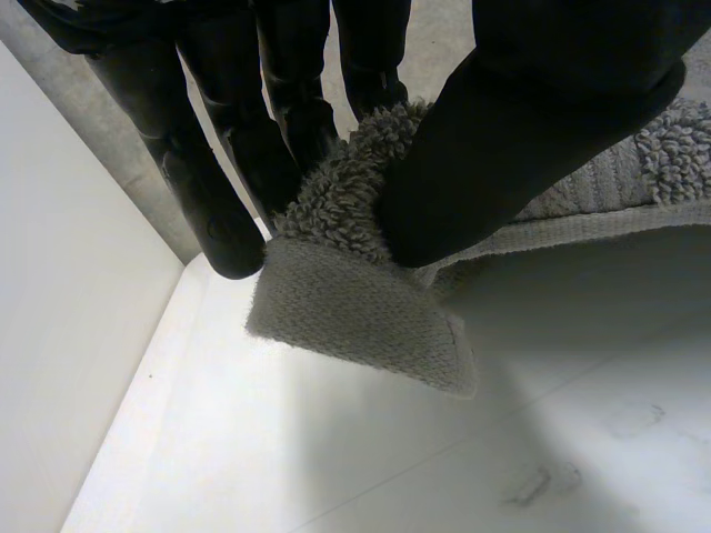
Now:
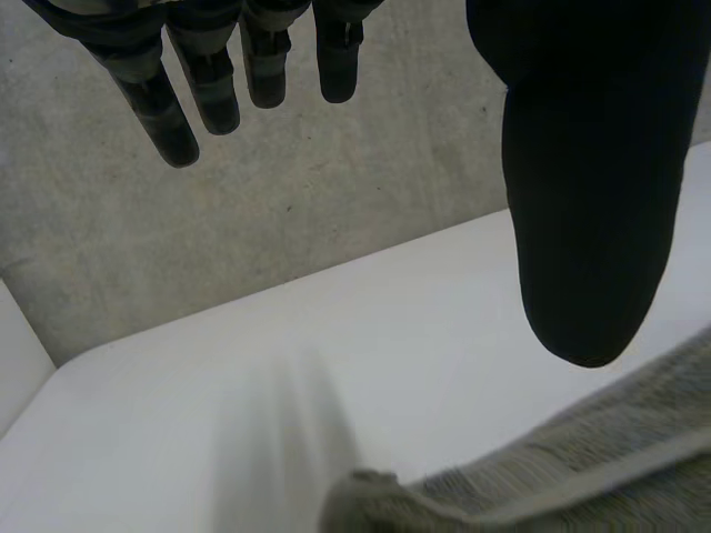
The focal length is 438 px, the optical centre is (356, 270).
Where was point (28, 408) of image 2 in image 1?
[175, 290]
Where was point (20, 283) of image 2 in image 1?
[140, 198]
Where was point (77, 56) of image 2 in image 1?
out of view
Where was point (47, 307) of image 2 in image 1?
[165, 215]
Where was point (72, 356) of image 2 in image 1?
[194, 256]
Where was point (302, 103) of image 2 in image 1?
out of view
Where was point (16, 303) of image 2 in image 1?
[141, 215]
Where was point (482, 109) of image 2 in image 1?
out of view
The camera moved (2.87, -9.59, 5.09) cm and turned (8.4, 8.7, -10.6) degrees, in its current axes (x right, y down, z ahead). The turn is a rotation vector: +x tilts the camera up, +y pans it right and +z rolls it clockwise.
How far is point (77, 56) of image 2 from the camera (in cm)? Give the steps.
In image 1: out of view, so can't triangulate
Estimated depth ≈ 48.3 cm
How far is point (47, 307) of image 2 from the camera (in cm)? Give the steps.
In image 1: (165, 215)
Lens distortion: small
Without the rotation = (165, 215) rotated by (-8.4, -8.7, 10.6) degrees = (92, 235)
Disparity in y = 235 − 307 = -72 px
Pixels from centre = 235 − 270 = -35 px
Depth = (focal length × move down − pixels from centre × move ahead) / disparity = (438 × (-9.59) − (-35) × 5.09) / (-72) = (-4200.42 − (-178.15)) / (-72) = -4022.27 / (-72) = 55.9 cm
